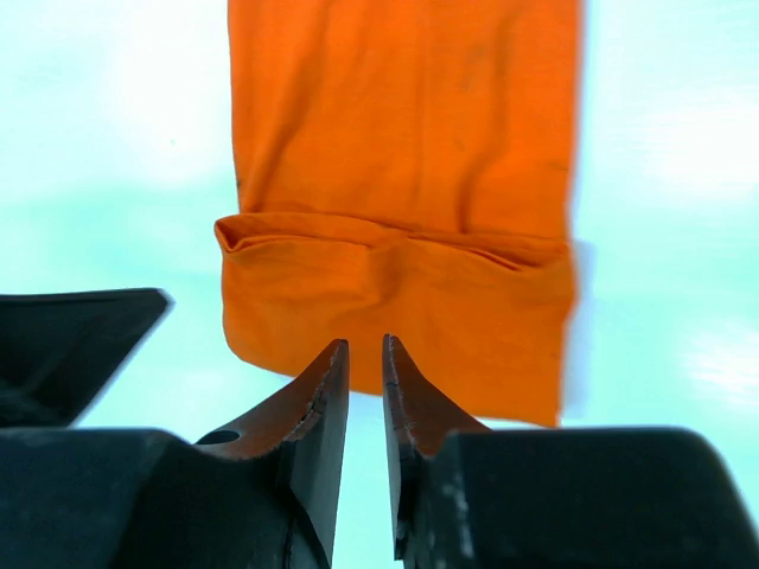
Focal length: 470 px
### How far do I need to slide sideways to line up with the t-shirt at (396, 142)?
Right 13 millimeters.

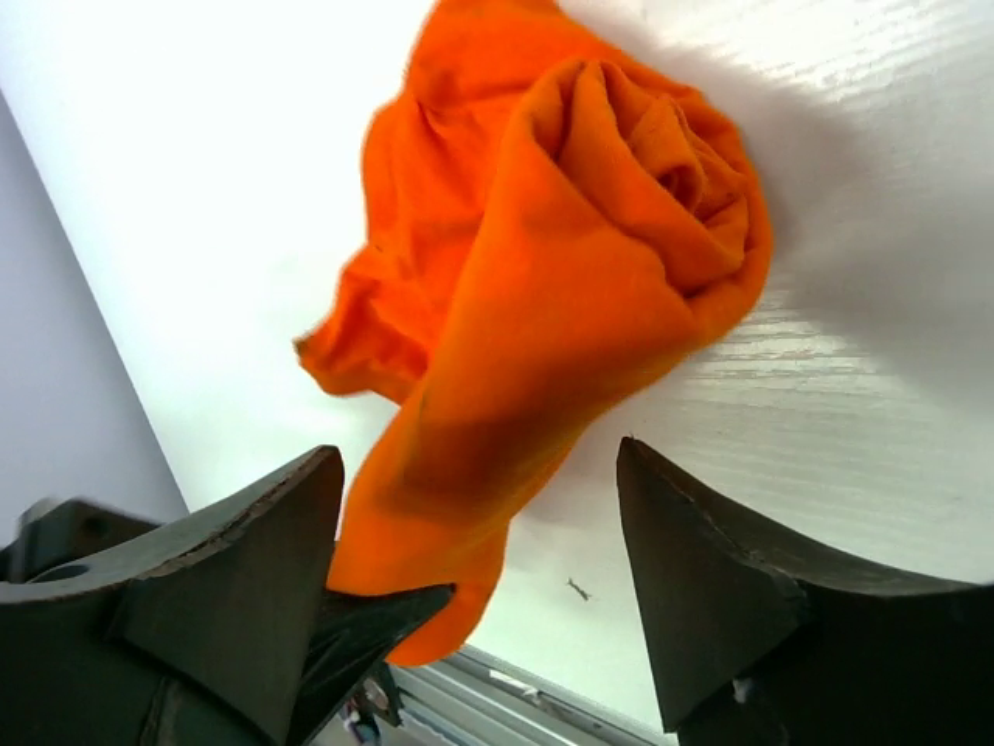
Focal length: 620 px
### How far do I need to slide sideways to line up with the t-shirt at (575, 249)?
Right 20 millimeters.

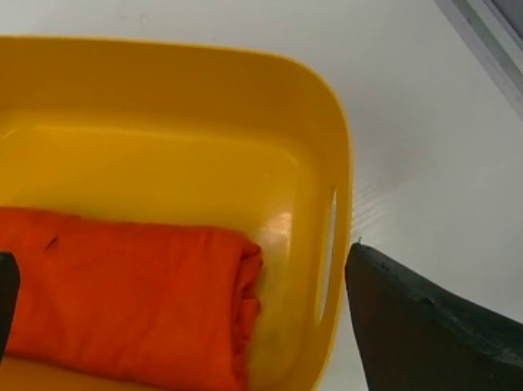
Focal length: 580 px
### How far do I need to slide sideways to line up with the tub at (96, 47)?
Left 57 millimeters.

